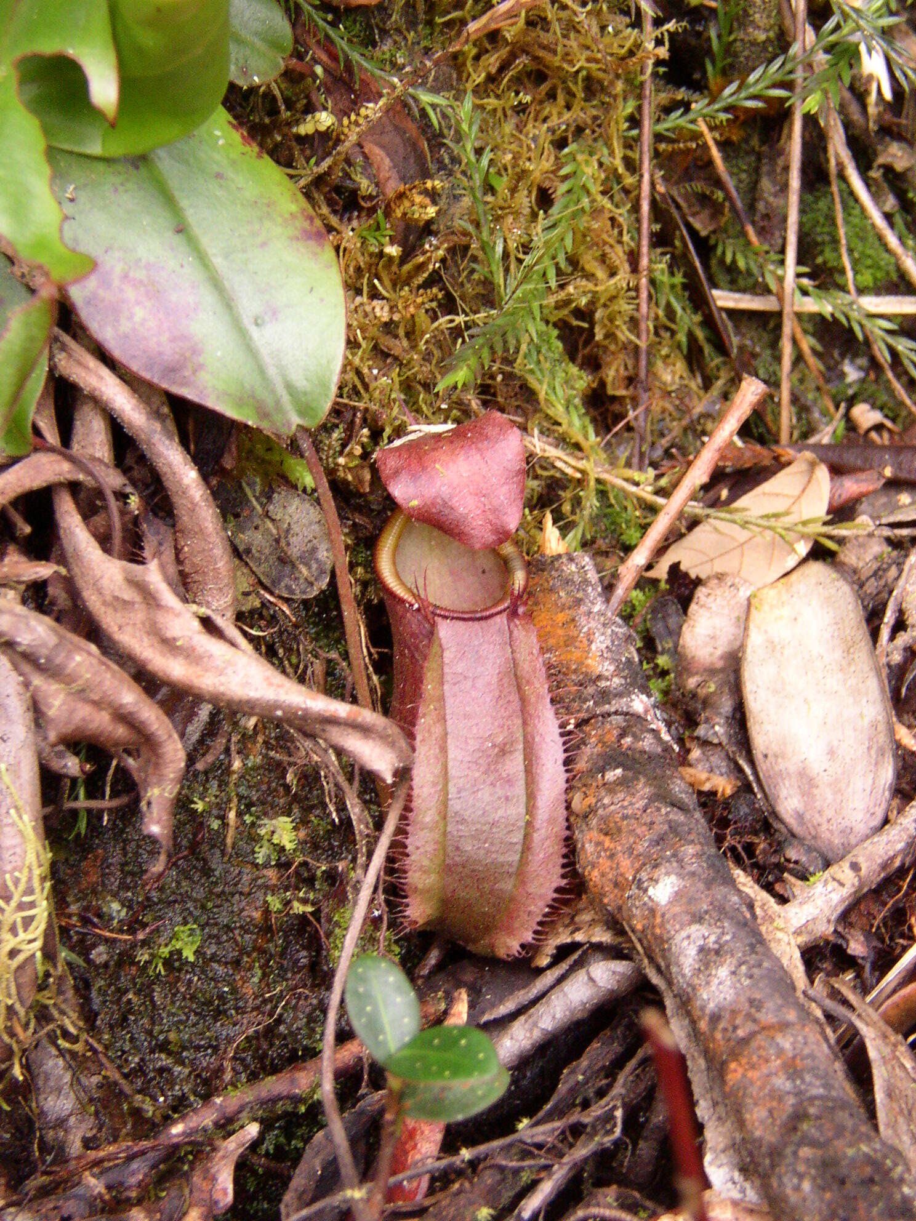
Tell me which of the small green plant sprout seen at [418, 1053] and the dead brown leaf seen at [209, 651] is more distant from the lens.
dead brown leaf
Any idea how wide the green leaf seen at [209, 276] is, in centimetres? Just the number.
4.6
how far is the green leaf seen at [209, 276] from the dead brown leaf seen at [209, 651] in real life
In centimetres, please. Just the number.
7.1
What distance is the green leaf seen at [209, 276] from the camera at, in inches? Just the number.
8.3
